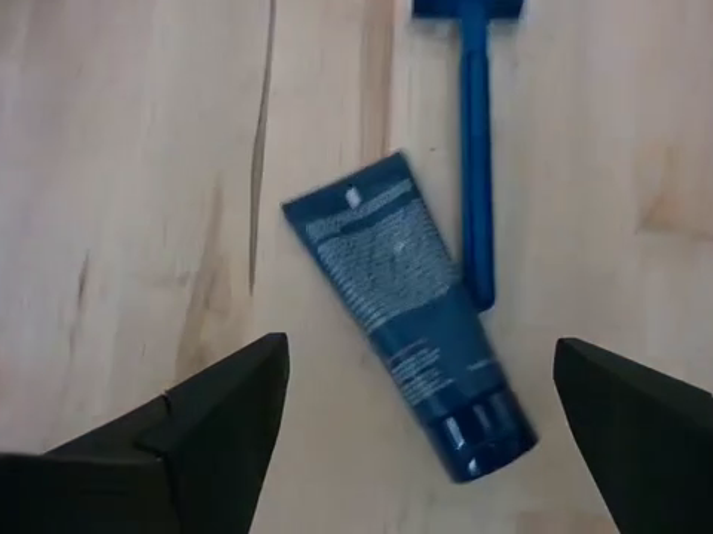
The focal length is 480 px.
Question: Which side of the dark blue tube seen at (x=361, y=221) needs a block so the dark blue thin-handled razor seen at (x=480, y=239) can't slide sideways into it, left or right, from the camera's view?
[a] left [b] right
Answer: b

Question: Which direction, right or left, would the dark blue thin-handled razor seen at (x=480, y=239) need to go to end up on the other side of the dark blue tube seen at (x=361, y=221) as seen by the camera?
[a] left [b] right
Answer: a

